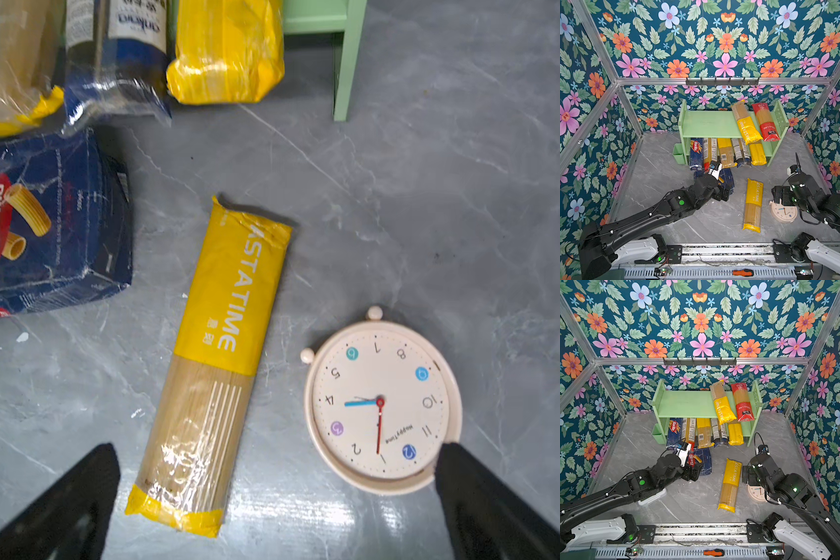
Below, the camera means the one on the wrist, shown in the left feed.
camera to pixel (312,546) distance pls 29.0 centimetres
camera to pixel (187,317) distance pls 31.1 centimetres
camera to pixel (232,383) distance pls 29.4 centimetres
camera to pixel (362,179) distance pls 34.8 centimetres
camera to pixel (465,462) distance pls 8.4 centimetres
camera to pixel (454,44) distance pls 37.0 centimetres
